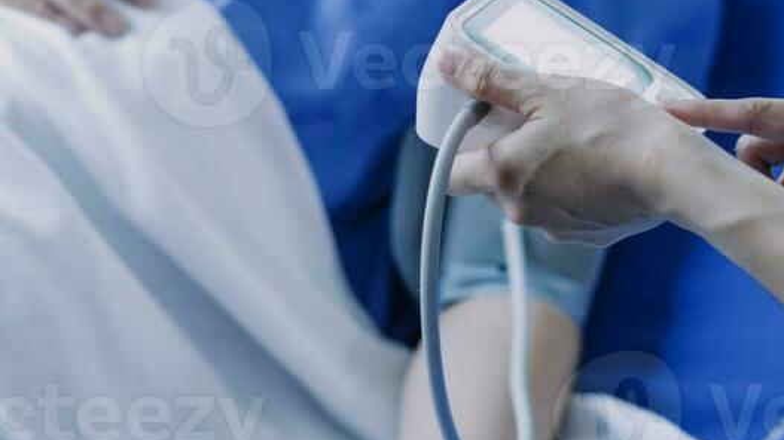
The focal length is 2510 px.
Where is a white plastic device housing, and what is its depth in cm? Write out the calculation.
Location: (558, 12)
Edge pixels: (421, 78), (686, 83)
Apparent span = √((686 - 421)² + (83 - 78)²) = 265 px
True span ≈ 11.9 cm
Depth = focal length × true span / apparent span = 2510 × 11.9 / 265 = 112.7 cm
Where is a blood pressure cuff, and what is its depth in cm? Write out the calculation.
Location: (484, 246)
Edge pixels: (393, 199), (592, 299)
Apparent span = √((592 - 393)² + (299 - 199)²) = 223 px
True span ≈ 13.1 cm
Depth = focal length × true span / apparent span = 2510 × 13.1 / 223 = 147.4 cm
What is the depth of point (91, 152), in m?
1.40
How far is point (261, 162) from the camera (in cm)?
144.7
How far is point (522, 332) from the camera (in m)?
1.39
